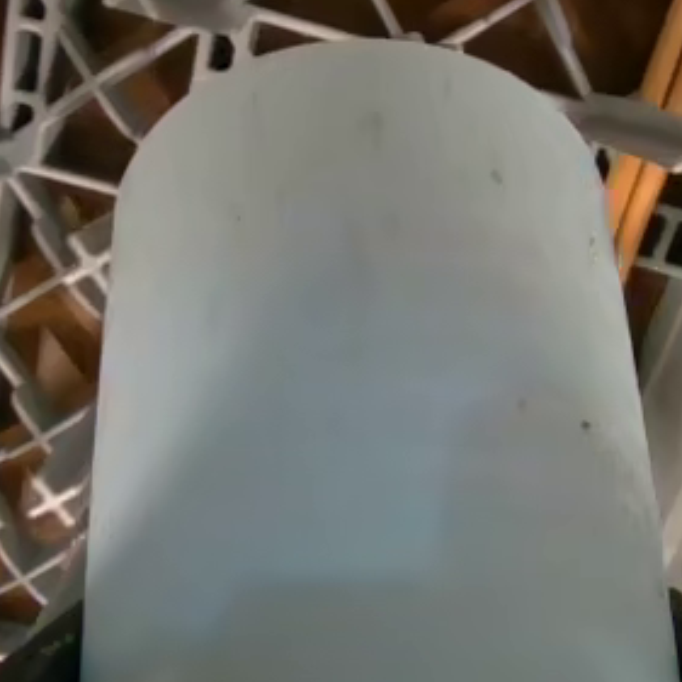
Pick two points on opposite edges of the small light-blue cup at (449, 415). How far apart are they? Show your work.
Physical size ≈ 5.6 cm
Opposite edges: (98, 415), (641, 415)
Size in pixels = 641 - 98 = 543 px
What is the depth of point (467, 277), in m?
0.073
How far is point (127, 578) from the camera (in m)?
0.070
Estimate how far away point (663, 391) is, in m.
0.237
